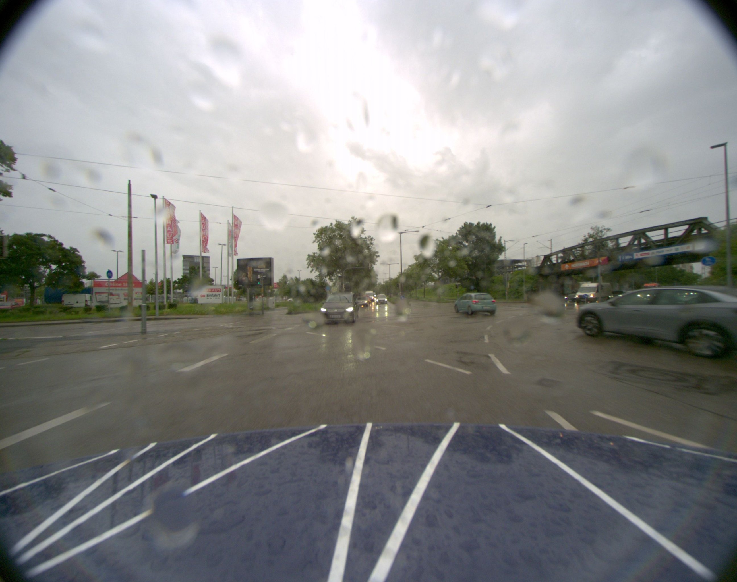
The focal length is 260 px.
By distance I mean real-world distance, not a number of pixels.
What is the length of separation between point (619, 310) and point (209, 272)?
195 ft

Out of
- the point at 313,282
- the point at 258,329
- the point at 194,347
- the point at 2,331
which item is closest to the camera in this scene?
the point at 194,347

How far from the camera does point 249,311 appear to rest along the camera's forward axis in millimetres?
24714

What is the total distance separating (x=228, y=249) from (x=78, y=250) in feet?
50.8

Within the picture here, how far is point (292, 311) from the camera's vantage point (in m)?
22.8

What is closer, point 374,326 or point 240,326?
point 374,326

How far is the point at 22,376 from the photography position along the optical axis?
549cm

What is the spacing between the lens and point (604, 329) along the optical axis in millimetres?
7974

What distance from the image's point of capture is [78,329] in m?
13.5

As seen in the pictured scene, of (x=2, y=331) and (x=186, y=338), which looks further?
(x=2, y=331)

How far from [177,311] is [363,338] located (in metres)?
18.4

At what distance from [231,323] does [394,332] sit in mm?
10281

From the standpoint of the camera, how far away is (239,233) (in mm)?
31272

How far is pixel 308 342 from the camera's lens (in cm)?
871

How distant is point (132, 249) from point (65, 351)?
15716 millimetres

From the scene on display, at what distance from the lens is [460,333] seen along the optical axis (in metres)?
10.1

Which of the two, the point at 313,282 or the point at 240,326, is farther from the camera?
the point at 313,282

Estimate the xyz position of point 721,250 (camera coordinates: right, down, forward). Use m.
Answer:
(26.12, -3.21, 19.23)

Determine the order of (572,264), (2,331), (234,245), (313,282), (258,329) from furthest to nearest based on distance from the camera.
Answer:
(313,282) > (572,264) > (234,245) > (2,331) > (258,329)

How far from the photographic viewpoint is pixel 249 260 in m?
25.9

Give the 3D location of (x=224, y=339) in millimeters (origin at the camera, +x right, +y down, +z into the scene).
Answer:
(-5398, 1675, 9577)

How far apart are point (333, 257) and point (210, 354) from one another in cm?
3164

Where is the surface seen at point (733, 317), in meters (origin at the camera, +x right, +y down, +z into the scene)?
(7.29, 0.48, 5.19)
